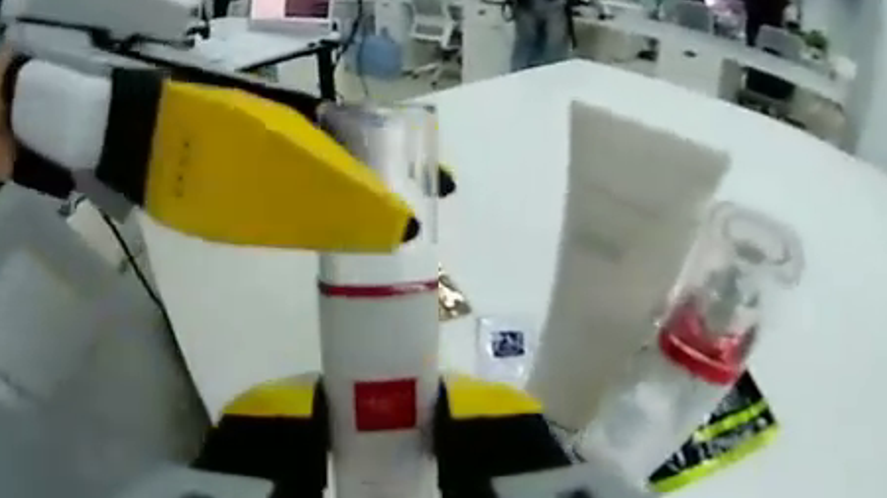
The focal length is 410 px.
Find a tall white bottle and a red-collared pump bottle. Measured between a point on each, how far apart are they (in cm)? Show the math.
Tall white bottle: at (380, 400), depth ~ 8.8 cm
Red-collared pump bottle: at (687, 351), depth ~ 10.4 cm
Offset across the image ~ 10.2 cm
Depth offset = 10.4 - 8.8 = 1.6 cm
Total distance = sqrt(offset across the image**2 + depth offset**2) = sqrt(10.2**2 + 1.6**2) = 10.3 cm
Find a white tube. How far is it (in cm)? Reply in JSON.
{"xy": [618, 252], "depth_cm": 12.8}
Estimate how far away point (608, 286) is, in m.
0.134
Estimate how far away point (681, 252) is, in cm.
11.0
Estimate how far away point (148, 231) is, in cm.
41.3
